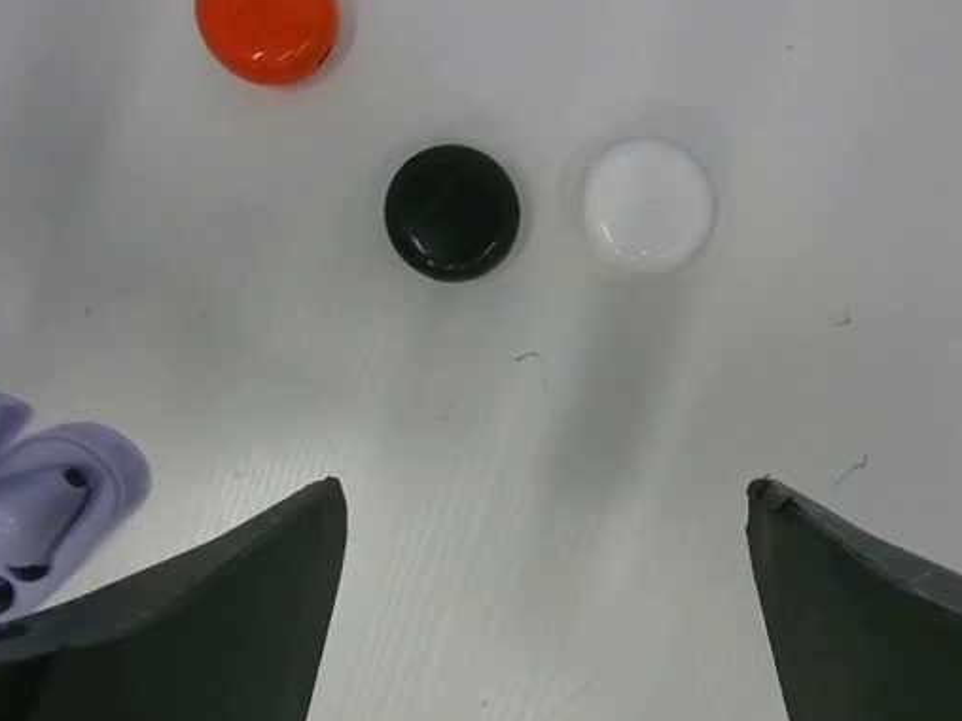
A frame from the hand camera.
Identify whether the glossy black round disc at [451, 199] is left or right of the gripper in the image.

left

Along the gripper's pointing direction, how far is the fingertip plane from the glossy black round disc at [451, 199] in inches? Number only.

5.6

